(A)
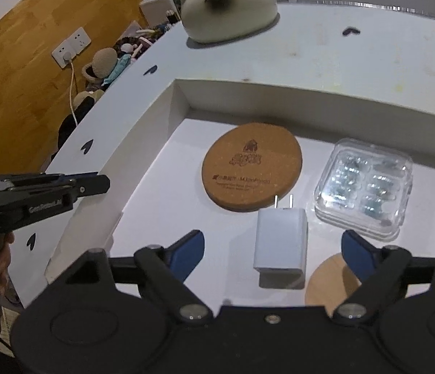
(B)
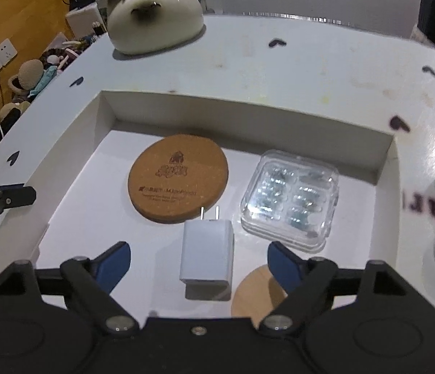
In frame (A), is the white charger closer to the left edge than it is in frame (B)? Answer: No.
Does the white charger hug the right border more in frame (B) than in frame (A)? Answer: No.
